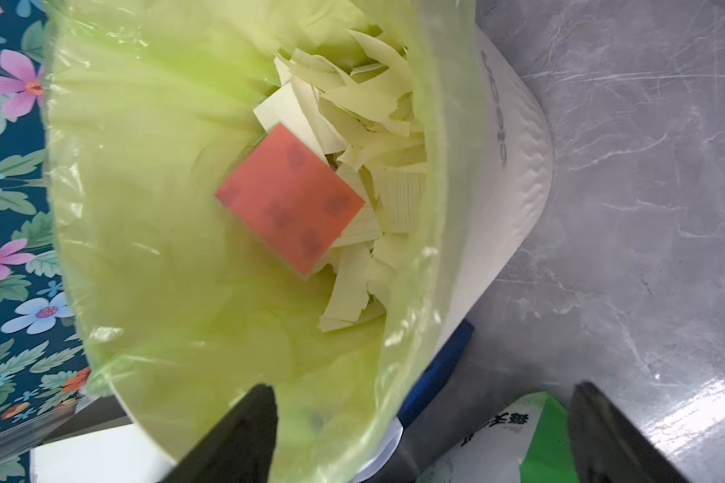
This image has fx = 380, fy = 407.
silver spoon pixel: silver spoon not found
